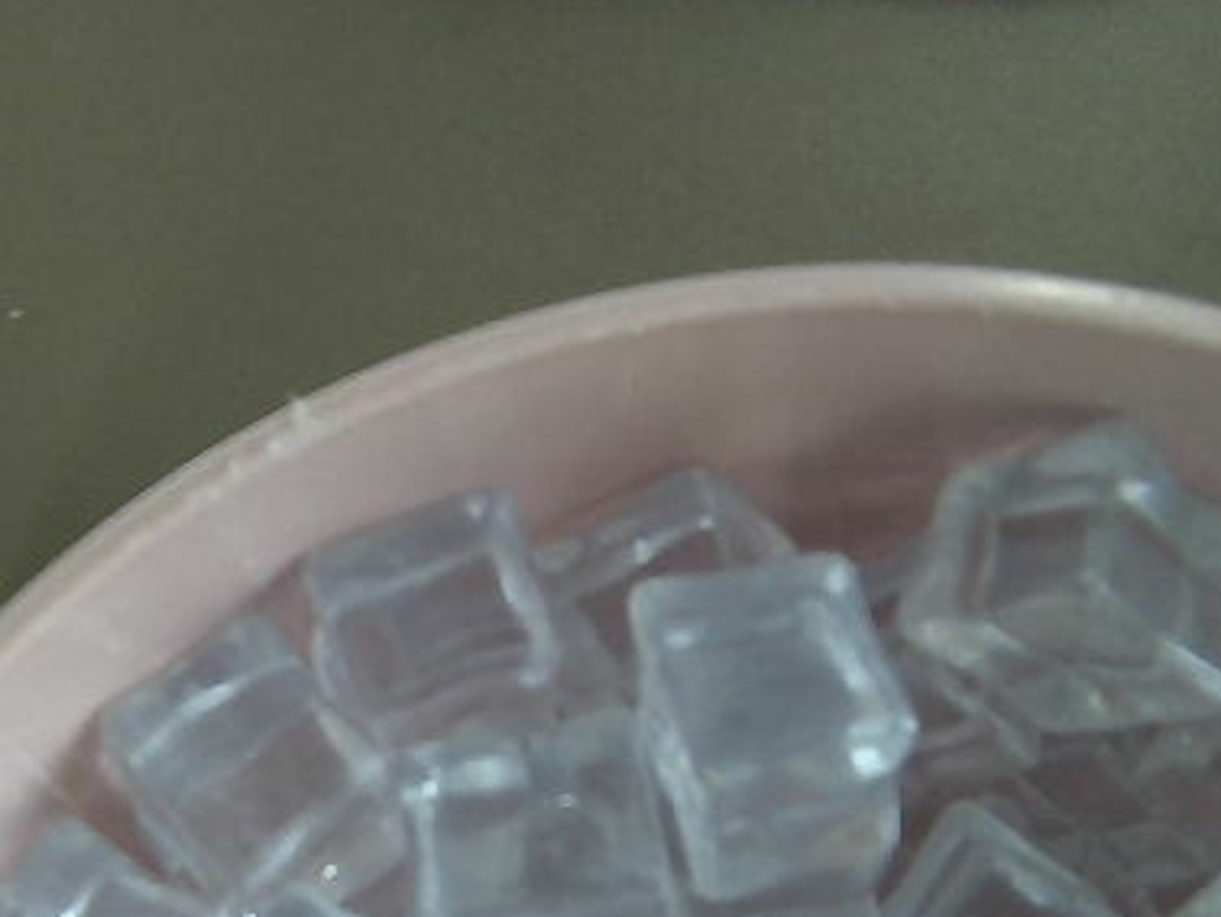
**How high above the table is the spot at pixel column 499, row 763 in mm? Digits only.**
72

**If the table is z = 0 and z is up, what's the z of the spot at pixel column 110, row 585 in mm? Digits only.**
97

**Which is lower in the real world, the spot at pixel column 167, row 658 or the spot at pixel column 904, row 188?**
spot at pixel column 904, row 188

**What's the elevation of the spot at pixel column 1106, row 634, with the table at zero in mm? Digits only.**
83

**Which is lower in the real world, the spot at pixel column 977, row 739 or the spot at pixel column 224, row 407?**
spot at pixel column 224, row 407

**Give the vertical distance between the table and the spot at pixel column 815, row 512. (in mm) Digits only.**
66

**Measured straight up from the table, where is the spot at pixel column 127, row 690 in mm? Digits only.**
78

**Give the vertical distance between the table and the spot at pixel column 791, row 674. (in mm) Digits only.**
80

